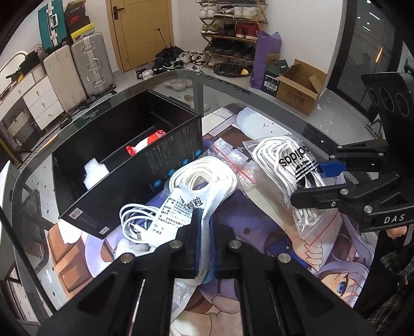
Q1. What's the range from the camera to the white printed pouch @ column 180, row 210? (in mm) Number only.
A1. 137

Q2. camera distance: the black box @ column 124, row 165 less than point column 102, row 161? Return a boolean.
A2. True

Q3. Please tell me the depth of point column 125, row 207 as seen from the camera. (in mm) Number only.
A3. 147

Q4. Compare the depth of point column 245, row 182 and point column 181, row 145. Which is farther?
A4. point column 245, row 182

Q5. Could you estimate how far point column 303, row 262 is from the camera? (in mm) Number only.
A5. 135

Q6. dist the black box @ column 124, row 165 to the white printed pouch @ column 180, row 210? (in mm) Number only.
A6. 63

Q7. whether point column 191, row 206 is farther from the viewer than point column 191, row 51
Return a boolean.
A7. False

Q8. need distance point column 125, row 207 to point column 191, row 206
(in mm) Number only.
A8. 71

